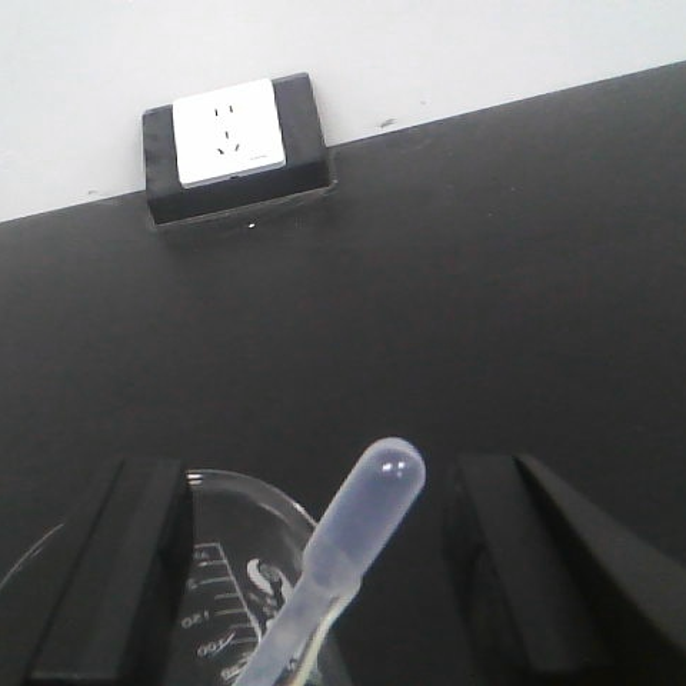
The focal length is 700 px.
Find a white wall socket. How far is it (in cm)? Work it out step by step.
Pixel: (226, 127)
Edges: (175, 144), (277, 121)
Apparent size = √((277 - 175)² + (144 - 121)²) = 105 px
Physical size ≈ 8.7 cm
Depth = focal length · physical size / apparent size = 700 · 8.7 / 105 = 58.0 cm
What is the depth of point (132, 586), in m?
0.082
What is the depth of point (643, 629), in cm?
6.9
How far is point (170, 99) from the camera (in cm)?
61.8
